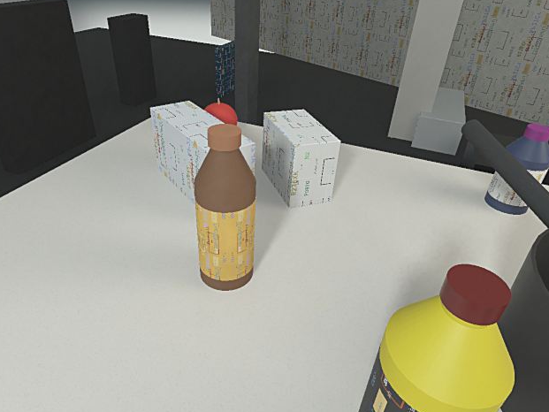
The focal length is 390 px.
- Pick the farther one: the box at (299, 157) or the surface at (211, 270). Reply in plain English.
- The box at (299, 157) lies farther out.
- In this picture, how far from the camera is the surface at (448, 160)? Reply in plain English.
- It's about 2.686 meters away.
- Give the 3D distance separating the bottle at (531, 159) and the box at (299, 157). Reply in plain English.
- My estimate is 0.309 meters.
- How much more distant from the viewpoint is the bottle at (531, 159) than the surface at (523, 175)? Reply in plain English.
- 0.125 meters.
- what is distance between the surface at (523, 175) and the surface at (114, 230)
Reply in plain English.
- Roughly 0.463 meters.
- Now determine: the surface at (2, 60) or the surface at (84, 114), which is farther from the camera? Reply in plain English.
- The surface at (84, 114), by depth.
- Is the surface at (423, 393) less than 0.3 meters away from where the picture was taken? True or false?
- true
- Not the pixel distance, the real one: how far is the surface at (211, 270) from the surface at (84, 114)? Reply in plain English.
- About 2.543 meters.
